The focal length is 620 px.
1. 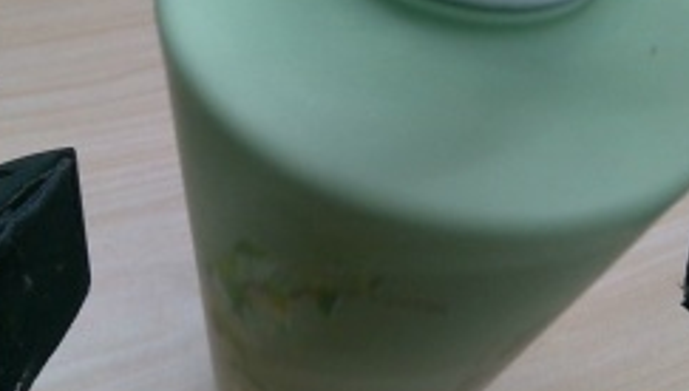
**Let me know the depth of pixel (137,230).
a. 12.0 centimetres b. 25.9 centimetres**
b. 25.9 centimetres

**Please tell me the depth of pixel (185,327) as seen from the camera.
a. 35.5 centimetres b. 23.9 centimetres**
b. 23.9 centimetres

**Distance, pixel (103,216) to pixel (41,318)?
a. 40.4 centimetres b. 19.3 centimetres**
b. 19.3 centimetres

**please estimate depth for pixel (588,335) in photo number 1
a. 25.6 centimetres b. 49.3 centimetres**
a. 25.6 centimetres

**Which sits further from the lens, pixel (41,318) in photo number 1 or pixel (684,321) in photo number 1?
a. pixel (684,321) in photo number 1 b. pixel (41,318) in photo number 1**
a. pixel (684,321) in photo number 1

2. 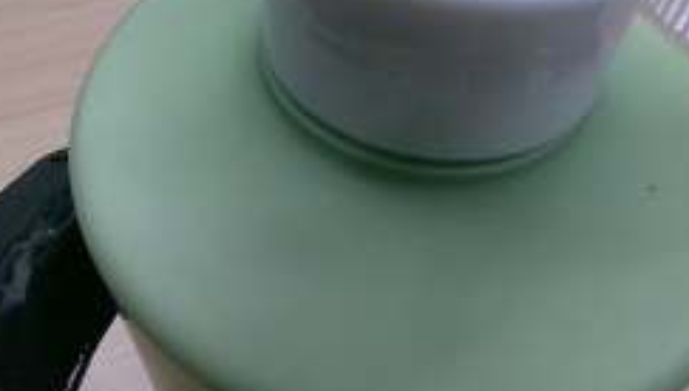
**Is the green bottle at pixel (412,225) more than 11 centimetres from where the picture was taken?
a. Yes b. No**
b. No

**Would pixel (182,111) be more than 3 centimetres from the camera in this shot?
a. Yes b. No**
a. Yes

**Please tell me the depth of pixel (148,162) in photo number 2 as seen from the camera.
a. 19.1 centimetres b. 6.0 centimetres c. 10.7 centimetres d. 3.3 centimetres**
b. 6.0 centimetres

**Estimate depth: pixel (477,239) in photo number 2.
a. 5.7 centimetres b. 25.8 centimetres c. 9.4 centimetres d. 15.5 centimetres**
a. 5.7 centimetres

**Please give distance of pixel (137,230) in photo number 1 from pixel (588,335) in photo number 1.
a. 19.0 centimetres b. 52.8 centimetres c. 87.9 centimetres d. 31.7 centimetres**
a. 19.0 centimetres

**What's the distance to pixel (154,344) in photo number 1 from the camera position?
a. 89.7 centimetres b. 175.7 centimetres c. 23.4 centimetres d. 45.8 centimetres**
c. 23.4 centimetres

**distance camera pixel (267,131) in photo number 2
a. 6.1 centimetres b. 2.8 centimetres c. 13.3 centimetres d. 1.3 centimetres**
a. 6.1 centimetres

